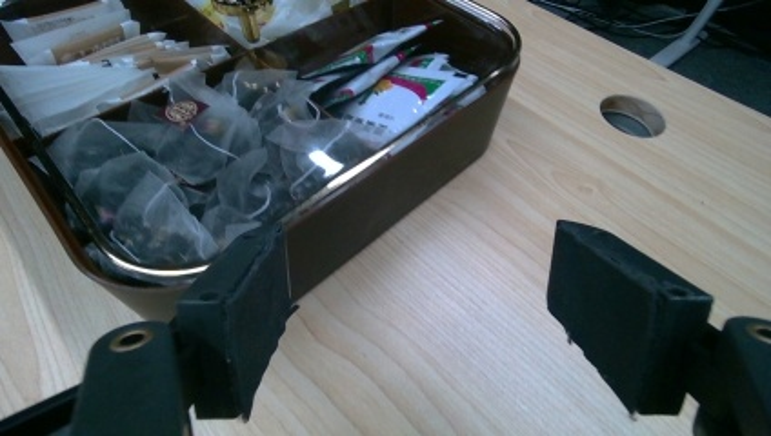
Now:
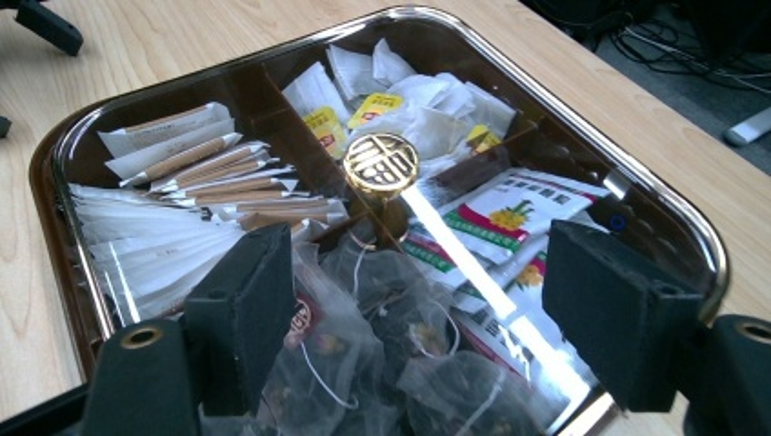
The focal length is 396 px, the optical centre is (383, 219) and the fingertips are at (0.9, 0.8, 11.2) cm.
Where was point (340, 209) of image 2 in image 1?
[223, 51]
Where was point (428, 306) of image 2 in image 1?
[292, 95]
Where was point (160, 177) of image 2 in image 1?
[68, 60]
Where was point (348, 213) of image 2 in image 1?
[229, 54]
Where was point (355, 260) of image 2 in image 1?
[233, 77]
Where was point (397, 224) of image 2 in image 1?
[273, 62]
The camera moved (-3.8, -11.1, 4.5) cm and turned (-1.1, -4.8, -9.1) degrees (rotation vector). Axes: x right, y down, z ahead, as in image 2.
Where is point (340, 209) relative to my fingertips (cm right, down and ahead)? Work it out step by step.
In image 1: (223, 51)
Lens distortion: small
Corrected for the turn = (223, 51) rotated by (1.1, 4.8, 9.1) degrees = (287, 26)
Shift in y = 26 − 209 = -183 px
Pixels from centre = 26 − 219 = -193 px
Depth = (focal length × move down − pixels from centre × move ahead) / shift = (396 × (-11.1) − (-193) × 4.5) / (-183) = (-4395.6 − (-868.5)) / (-183) = -3527.1 / (-183) = 19.3 cm
Right of the camera = (x − centre x) × depth / focal length = (340 − 383) × 19.3 / 396 = -2.1 cm
Down from the camera = (y − centre y) × depth / focal length = (209 − 219) × 19.3 / 396 = -0.5 cm
Offset = (right, down, depth) − fingertips = (-2.1, -0.5, 19.3) − (0.9, 0.8, 11.2) = (-3.0, -1.3, 8.1) cm
Would closing now pinch that exact spot? no
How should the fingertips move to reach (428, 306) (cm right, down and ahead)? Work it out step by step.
In image 1: (292, 95)
Lens distortion: small
Corrected for the turn = (292, 95) rotated by (1.1, 4.8, 9.1) degrees = (347, 78)
Shift in y = 78 − 306 = -228 px
Pixels from centre = 78 − 219 = -141 px
Depth = (focal length × move down − pixels from centre × move ahead) / shift = (396 × (-11.1) − (-141) × 4.5) / (-228) = (-4395.6 − (-634.5)) / (-228) = -3761.1 / (-228) = 16.5 cm
Right of the camera = (x − centre x) × depth / focal length = (428 − 383) × 16.5 / 396 = 1.9 cm
Down from the camera = (y − centre y) × depth / focal length = (306 − 219) × 16.5 / 396 = 3.6 cm
Offset = (right, down, depth) − fingertips = (1.9, 3.6, 16.5) − (0.9, 0.8, 11.2) = (1.0, 2.8, 5.3) cm
Would closing now pinch that exact spot? no
